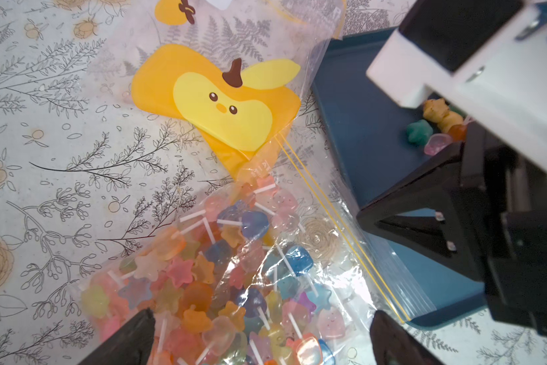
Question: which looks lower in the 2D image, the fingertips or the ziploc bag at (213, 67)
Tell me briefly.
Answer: The fingertips are lower in the 2D image.

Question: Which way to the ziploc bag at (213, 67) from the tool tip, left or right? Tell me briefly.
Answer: Left for the ziploc bag at (213, 67).

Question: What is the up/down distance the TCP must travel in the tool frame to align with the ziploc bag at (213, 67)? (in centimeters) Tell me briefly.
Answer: You need 9.0 centimetres up.

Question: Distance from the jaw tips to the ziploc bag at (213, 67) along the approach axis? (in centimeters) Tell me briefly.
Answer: 15.0 centimetres or so.

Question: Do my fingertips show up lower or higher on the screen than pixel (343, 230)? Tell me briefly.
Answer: The fingertips are lower in the picture.

